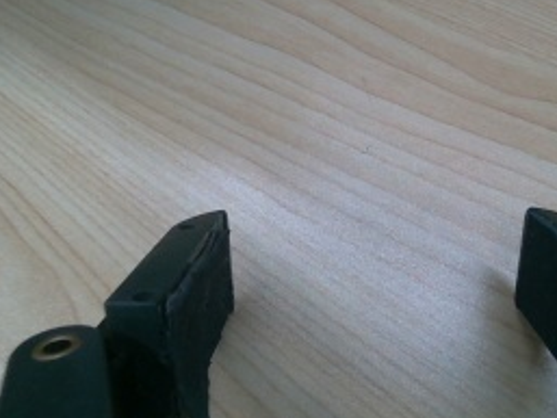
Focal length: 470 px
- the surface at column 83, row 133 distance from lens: 139 mm.
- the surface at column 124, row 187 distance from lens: 128 mm.
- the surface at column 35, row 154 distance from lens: 136 mm.
